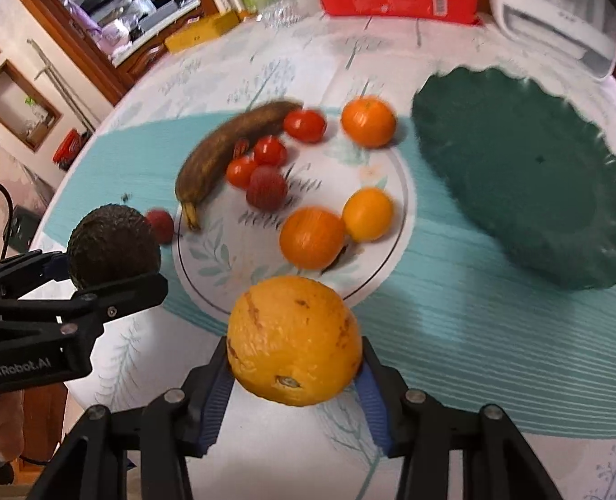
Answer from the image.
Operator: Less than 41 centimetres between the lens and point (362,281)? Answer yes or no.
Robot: yes
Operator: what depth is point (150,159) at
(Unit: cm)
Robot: 30 centimetres
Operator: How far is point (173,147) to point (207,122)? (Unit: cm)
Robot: 5 centimetres
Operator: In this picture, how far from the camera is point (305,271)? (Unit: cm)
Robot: 18 centimetres
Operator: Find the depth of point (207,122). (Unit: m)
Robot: 0.29 metres
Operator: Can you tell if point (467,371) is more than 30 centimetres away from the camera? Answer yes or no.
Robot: no
